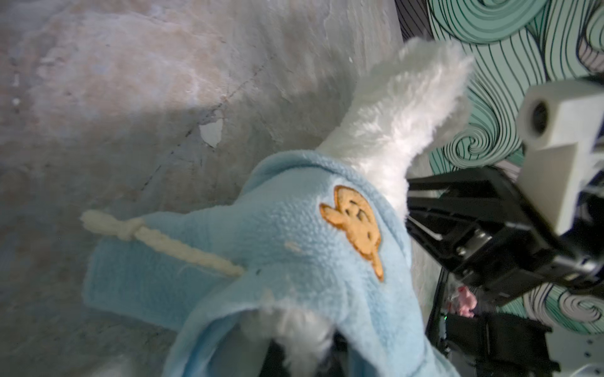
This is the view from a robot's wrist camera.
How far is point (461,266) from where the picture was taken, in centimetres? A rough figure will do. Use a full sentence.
Point (461,266) lies at roughly 17 cm from the camera.
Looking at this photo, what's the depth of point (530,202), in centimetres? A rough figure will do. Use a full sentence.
The depth of point (530,202) is 16 cm.
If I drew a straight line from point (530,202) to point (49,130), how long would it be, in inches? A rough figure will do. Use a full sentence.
The 3D distance between point (530,202) and point (49,130) comes to 11 in.
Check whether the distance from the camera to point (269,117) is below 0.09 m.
Nope
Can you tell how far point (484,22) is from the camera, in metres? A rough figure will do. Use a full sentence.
In this image, the depth of point (484,22) is roughly 0.47 m.
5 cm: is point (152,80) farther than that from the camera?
Yep
